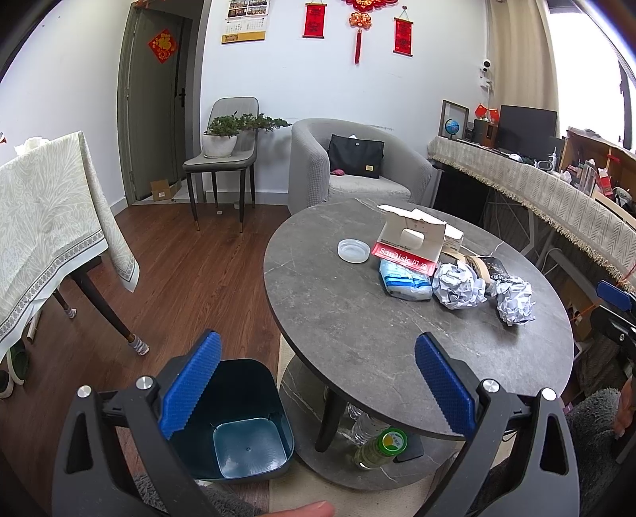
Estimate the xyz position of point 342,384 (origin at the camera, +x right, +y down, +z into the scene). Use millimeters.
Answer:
(19, 87, 159)

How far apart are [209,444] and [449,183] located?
6.063ft

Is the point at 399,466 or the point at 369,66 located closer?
the point at 399,466

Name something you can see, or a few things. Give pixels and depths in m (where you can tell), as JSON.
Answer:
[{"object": "clear round lid", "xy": [353, 251]}, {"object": "dark blue trash bin", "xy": [243, 422], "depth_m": 0.536}]

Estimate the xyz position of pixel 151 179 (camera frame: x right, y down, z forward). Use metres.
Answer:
(-1.647, -0.843, 1.934)

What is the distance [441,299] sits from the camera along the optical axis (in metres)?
0.230

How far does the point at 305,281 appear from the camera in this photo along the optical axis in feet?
0.838

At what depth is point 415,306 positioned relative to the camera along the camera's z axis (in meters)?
0.235

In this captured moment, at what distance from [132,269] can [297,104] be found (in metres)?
1.465

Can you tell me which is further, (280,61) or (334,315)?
(280,61)

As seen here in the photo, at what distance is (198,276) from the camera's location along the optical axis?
1.049 metres

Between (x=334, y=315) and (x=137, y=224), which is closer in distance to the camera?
(x=334, y=315)

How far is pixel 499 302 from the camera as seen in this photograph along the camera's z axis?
0.736ft

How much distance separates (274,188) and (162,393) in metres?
1.821

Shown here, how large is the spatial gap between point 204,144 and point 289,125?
55.1 cm

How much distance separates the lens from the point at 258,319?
0.877m

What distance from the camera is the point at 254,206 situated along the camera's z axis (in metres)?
1.774

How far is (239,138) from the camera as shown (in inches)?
55.45
